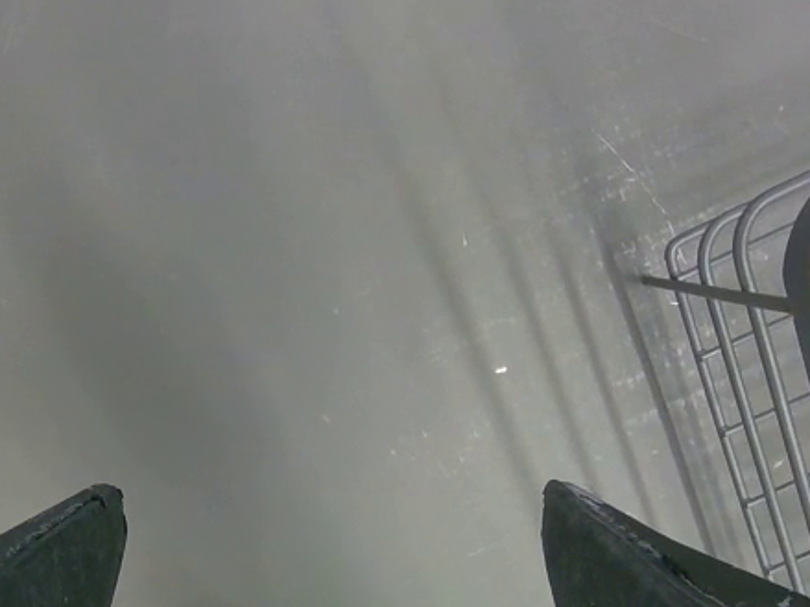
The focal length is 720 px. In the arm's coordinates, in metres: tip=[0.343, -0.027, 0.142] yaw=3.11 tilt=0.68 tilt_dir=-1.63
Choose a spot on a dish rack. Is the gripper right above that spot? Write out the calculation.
Dish rack: at (788, 286)
Going straight down, the gripper lands at: (327, 398)
Gap right in the image ≈ 0.103 m
Gap up in the image ≈ 0.043 m
Image right, in the arm's axes = (cos(yaw), sin(yaw)) = (cos(3.11), sin(3.11)) = (-1.000, 0.032)
Image up, in the arm's axes = (-sin(yaw), cos(yaw)) = (-0.032, -1.000)
Move = gap right × image right + gap up × image up = 0.103 × (-1.000, 0.032) + 0.043 × (-0.032, -1.000) = (-0.104, -0.040) m
Goal = tip + move = (0.343, -0.027) + (-0.104, -0.040) = (0.239, -0.067) m
Length of the move = √((-0.104)² + (-0.040)²) = 0.111 m
Lined up (within 0.02 m)? 0.111 ≥ 0.02, so no
